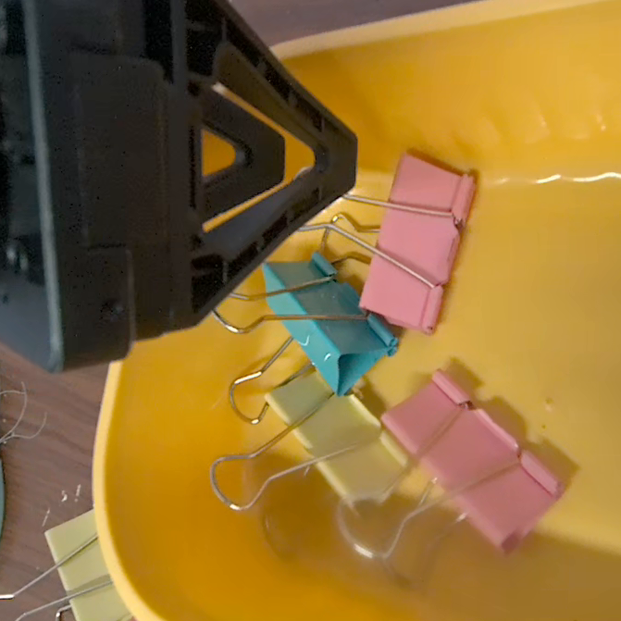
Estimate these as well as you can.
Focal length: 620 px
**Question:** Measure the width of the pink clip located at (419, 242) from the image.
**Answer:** 2.7 cm

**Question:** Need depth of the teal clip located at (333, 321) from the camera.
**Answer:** 22.2 cm

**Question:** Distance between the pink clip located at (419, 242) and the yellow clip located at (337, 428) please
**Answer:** 6.6 cm

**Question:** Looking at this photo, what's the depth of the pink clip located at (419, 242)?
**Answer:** 21.4 cm

